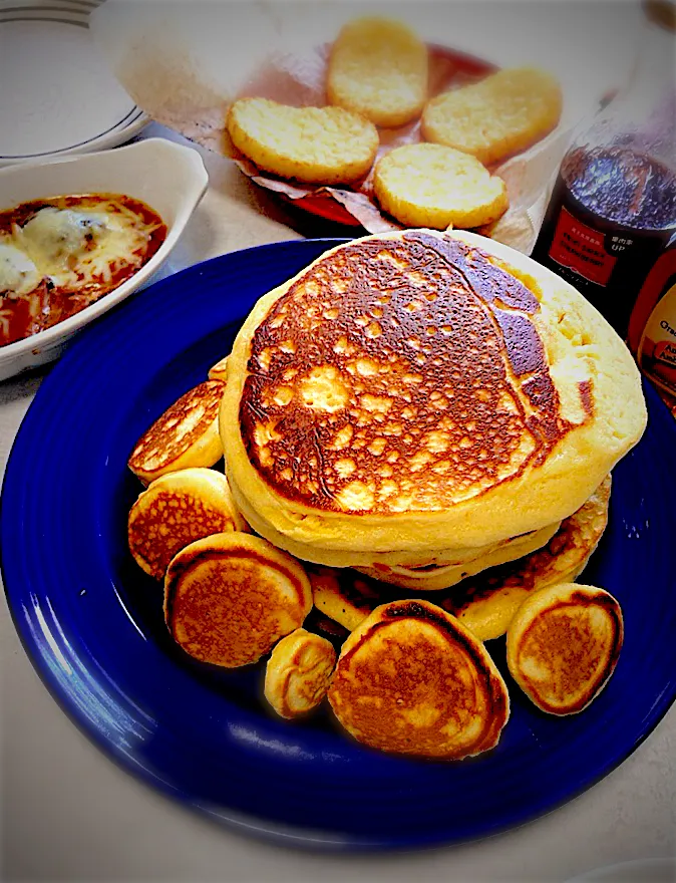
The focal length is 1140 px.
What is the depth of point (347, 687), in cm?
43.4
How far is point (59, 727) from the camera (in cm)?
46.8
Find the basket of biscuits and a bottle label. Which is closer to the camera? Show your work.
Basket of biscuits: pixel (375, 126), depth ≈ 65.7 cm
Bottle label: pixel (581, 249), depth ≈ 53.5 cm
Comparison: 53.5 < 65.7
Closer: bottle label
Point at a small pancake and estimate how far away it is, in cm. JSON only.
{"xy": [418, 684], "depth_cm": 43.1}
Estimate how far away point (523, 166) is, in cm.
64.2
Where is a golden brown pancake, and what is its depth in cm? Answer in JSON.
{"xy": [422, 401], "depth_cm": 44.9}
